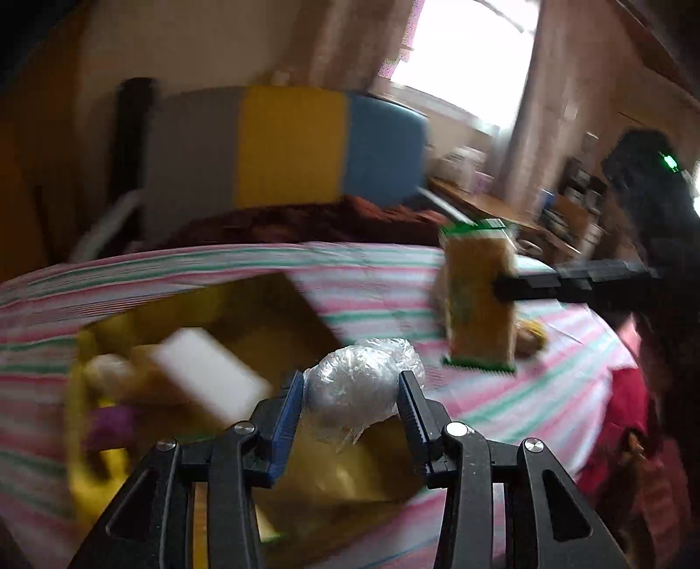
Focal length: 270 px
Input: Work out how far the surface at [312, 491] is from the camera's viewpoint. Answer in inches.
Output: 7.3
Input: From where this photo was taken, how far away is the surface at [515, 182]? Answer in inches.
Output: 51.4
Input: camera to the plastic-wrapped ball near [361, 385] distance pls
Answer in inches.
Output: 4.3
